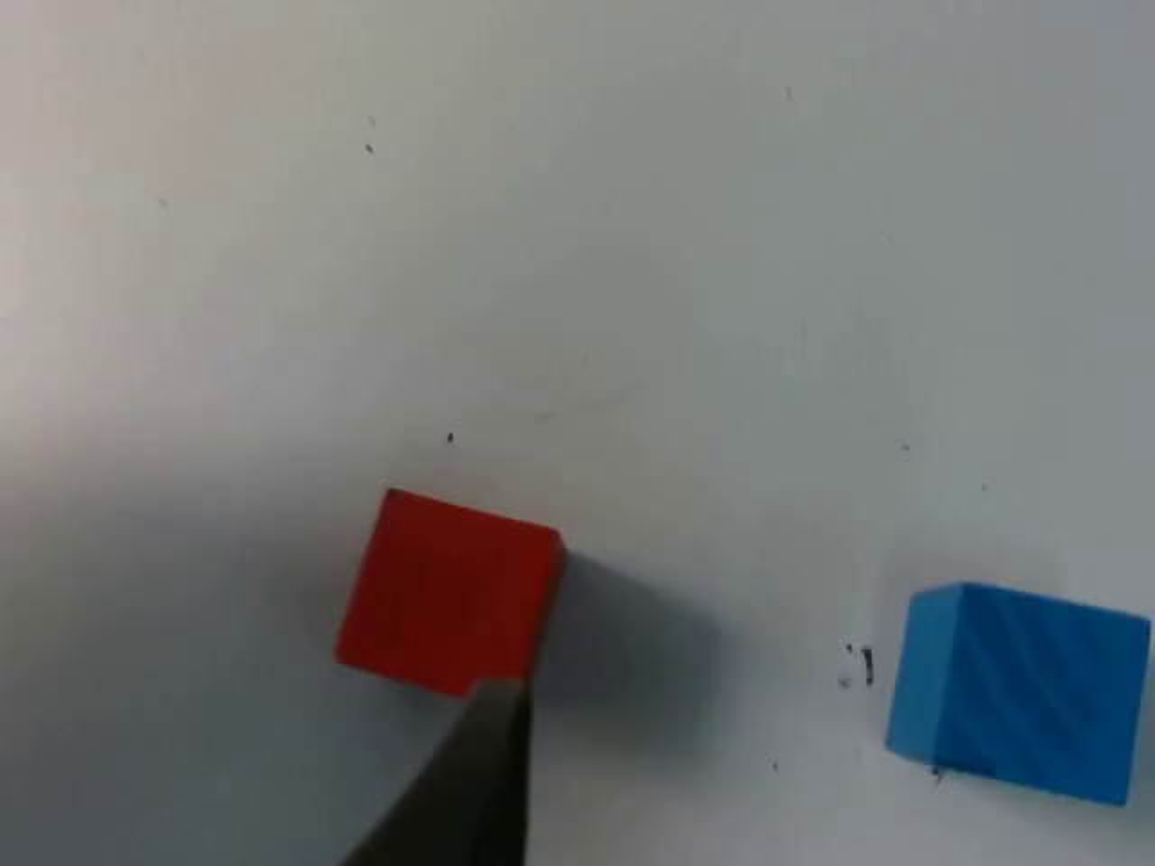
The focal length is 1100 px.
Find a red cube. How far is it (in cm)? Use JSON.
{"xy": [452, 594], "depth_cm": 29.4}
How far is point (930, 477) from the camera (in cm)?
34.8
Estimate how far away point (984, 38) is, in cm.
38.5
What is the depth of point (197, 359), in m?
0.367
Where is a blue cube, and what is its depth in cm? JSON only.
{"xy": [1022, 690], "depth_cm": 28.3}
